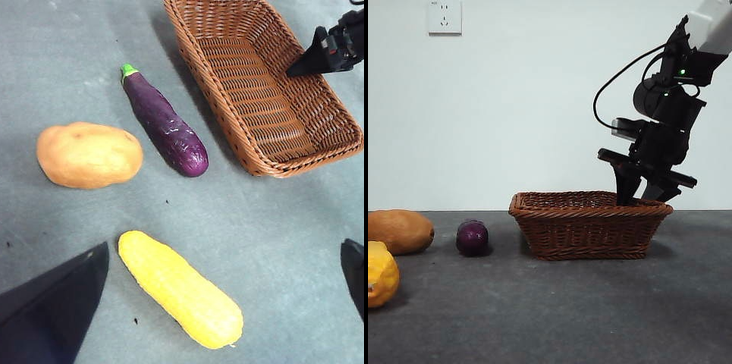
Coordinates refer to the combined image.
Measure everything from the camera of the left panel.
With respect to the gripper tips, the lateral displacement of the basket near x=304, y=162 is 87 mm to the right.
The z-distance from the camera to the basket near x=304, y=162 is 385 mm.
